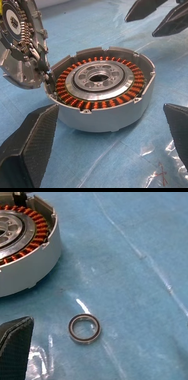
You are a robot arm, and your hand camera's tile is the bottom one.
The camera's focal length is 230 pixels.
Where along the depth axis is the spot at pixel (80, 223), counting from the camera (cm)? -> approximately 21.6 centimetres
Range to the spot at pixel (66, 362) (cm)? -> approximately 12.9 centimetres
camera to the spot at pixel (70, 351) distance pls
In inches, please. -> approximately 5.2 inches
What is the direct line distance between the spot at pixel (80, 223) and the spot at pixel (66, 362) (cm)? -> approximately 13.4 centimetres
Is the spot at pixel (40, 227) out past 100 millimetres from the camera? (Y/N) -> Y
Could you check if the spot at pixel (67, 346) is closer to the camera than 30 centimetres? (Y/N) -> Y
